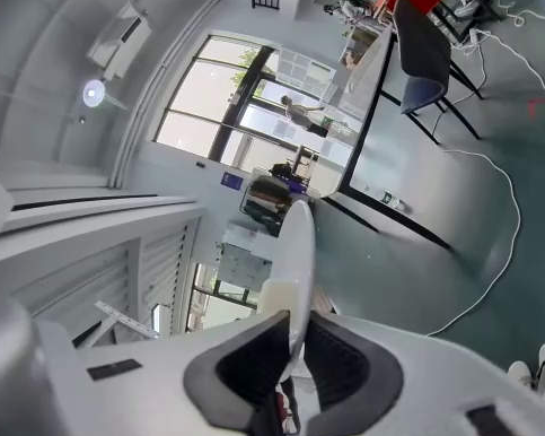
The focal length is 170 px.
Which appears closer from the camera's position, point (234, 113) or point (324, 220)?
point (324, 220)

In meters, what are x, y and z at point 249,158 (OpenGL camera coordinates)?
(-0.549, 1.404, -3.977)

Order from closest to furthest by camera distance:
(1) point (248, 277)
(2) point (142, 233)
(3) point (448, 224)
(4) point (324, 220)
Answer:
(3) point (448, 224)
(2) point (142, 233)
(4) point (324, 220)
(1) point (248, 277)

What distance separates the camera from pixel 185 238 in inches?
152.08

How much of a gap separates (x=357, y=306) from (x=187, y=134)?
15.469 feet

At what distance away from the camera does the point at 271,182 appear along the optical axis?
3472 mm

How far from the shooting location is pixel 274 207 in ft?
11.273

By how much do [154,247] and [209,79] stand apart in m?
4.149

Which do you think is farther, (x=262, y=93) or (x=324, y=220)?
(x=262, y=93)

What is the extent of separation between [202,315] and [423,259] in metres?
5.029

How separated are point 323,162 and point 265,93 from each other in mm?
3858

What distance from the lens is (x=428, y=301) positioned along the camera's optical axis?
58.8 cm

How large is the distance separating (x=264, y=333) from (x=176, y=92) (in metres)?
5.558

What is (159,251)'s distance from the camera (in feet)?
9.525

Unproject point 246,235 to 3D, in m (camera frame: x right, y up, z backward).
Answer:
(-0.540, -0.358, -3.520)

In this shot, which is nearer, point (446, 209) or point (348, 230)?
point (446, 209)

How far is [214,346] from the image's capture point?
0.203 feet

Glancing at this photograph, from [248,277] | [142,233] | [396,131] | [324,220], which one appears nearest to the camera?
[396,131]

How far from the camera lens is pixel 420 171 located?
3.046ft

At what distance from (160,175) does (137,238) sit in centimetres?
242.3

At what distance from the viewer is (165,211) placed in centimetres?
250.0

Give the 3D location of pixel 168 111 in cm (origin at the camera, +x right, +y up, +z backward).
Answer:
(-272.4, 274.1, -376.4)

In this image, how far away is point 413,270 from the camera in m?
0.760
